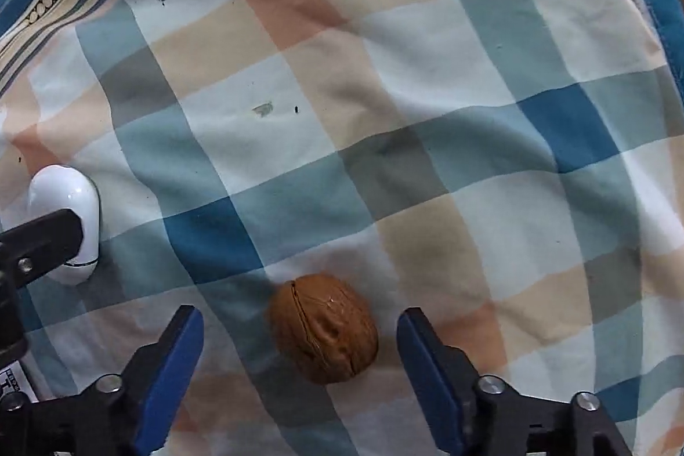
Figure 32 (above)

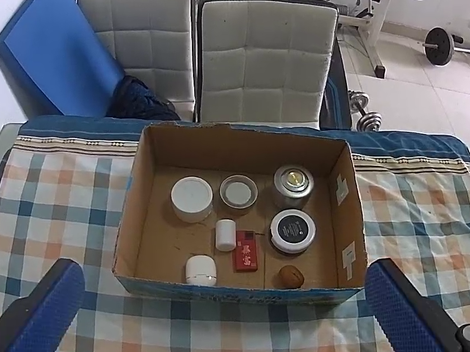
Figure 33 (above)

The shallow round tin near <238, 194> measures 6.4 cm across.
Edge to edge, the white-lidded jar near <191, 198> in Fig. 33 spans 6.8 cm.
